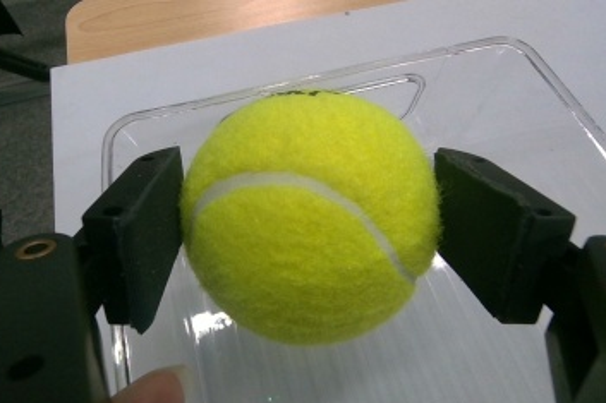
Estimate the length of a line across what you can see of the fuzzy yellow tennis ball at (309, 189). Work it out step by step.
Real size ≈ 5.3 cm
Endpoints: (309, 91), (309, 343)
Apparent size = 343 − 91 = 252 px
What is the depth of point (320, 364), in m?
0.151
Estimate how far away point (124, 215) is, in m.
0.071
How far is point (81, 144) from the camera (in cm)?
21.2
